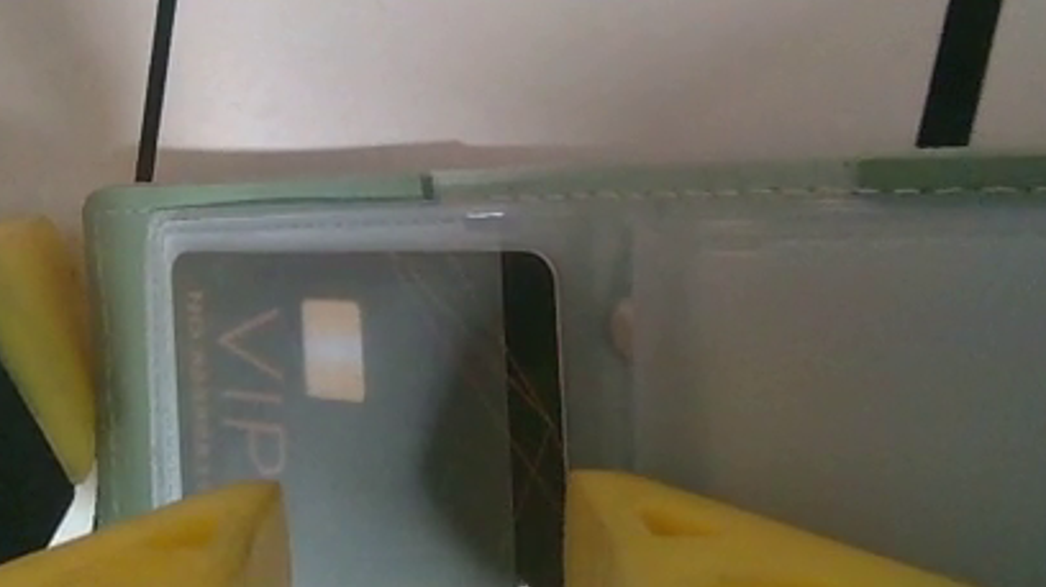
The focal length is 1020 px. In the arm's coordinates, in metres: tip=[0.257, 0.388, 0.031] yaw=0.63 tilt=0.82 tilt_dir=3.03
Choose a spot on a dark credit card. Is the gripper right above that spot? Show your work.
Dark credit card: pixel (352, 378)
Where the gripper would land: (511, 494)
Offset right in the image ≈ -0.018 m
Offset up in the image ≈ 0.011 m
Image right, in the arm's axes = (cos(yaw), sin(yaw)) = (cos(0.63), sin(0.63)) = (0.808, 0.589)
Image up, in the arm's axes = (-sin(yaw), cos(yaw)) = (-0.589, 0.808)
Move = offset right * image right + offset up * image up = -0.018 * (0.808, 0.589) + 0.011 * (-0.589, 0.808) = (-0.021, -0.002) m
New position = tip + move = (0.257, 0.388) + (-0.021, -0.002) = (0.236, 0.386) m
Length of the move = sqrt((-0.021)^2 + (-0.002)^2) = 0.021 m
Lined up (within 0.02 m)? 0.021 >= 0.02, so no
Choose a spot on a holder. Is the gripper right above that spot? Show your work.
Holder: pixel (865, 378)
Where the gripper would land: (511, 494)
Offset right in the image ≈ 0.035 m
Offset up in the image ≈ 0.014 m
Image right, in the arm's axes = (cos(yaw), sin(yaw)) = (cos(0.63), sin(0.63)) = (0.808, 0.589)
Image up, in the arm's axes = (-sin(yaw), cos(yaw)) = (-0.589, 0.808)
Move = offset right * image right + offset up * image up = 0.035 * (0.808, 0.589) + 0.014 * (-0.589, 0.808) = (0.020, 0.032) m
New position = tip + move = (0.257, 0.388) + (0.020, 0.032) = (0.277, 0.420) m
Length of the move = sqrt(0.020^2 + 0.032^2) = 0.038 m
Lined up (within 0.02 m)? 0.038 >= 0.02, so no
